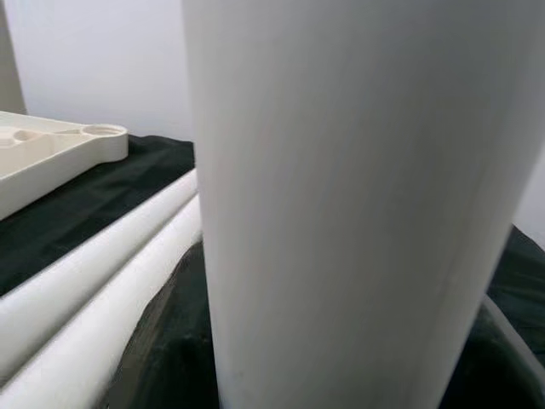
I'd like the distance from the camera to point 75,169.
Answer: 15.8 inches
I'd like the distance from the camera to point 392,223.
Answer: 2.0 inches
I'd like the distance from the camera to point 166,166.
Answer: 17.9 inches
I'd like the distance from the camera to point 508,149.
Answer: 1.9 inches
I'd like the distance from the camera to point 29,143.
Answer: 16.6 inches
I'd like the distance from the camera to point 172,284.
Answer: 2.8 inches
